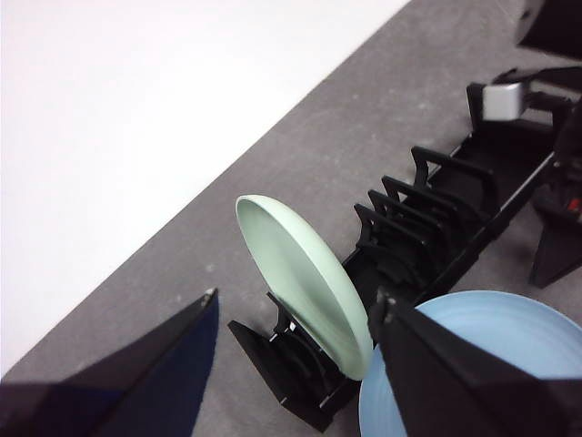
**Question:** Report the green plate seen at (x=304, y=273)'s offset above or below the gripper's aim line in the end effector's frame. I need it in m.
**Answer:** 0.134 m down.

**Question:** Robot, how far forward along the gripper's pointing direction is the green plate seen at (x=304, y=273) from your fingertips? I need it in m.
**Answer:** About 0.281 m.

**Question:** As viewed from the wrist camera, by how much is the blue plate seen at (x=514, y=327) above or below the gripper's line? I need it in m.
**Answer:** 0.153 m down.

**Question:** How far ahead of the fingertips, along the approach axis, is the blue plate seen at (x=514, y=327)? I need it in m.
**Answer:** About 0.214 m.

